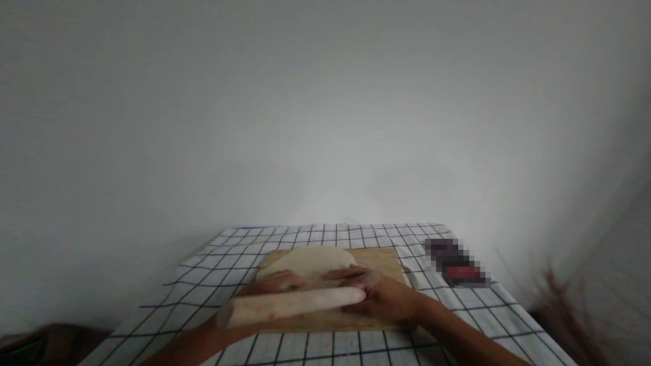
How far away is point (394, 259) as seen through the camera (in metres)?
0.39

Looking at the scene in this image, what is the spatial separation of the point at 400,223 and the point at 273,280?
416mm

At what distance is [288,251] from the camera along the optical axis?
473 millimetres

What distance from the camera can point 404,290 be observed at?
23.8cm

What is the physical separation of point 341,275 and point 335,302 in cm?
8.5

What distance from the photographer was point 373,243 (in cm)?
47.4

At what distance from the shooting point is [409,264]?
381 millimetres

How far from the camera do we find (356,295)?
0.806 feet

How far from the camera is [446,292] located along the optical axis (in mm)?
301

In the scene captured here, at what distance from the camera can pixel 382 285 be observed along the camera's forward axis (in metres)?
0.25

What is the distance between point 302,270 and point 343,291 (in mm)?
168

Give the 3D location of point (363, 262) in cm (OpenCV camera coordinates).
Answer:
(8.7, 23.3, 38.8)

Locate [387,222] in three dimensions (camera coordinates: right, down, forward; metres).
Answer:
(0.210, 0.172, 0.575)

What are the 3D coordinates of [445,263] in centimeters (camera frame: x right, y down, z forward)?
(28.3, 25.3, 37.6)

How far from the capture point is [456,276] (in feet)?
1.10
